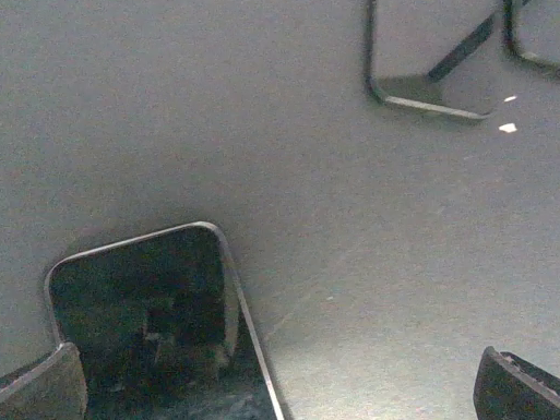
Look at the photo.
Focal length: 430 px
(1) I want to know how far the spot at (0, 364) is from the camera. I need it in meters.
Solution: 0.157 m
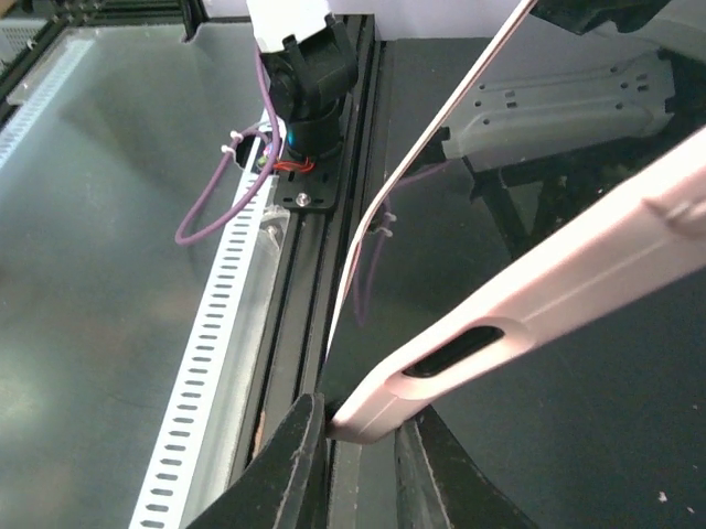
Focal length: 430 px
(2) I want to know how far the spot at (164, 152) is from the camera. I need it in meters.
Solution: 0.555 m
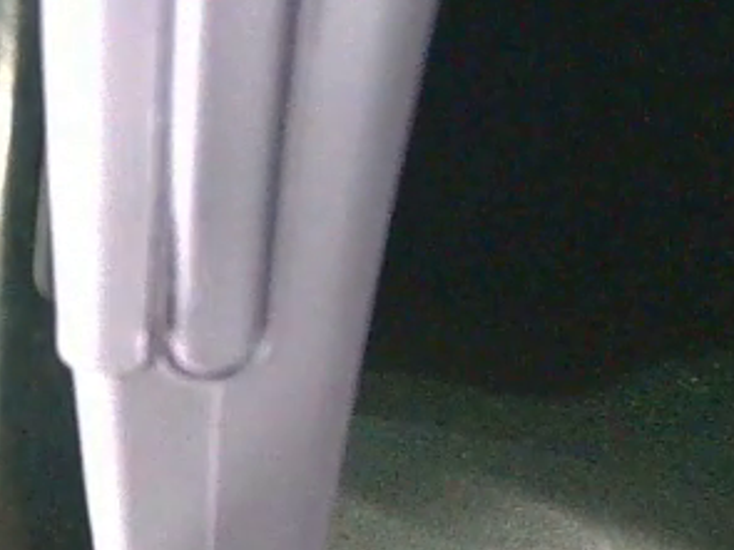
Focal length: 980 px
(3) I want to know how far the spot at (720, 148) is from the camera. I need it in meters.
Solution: 0.082 m
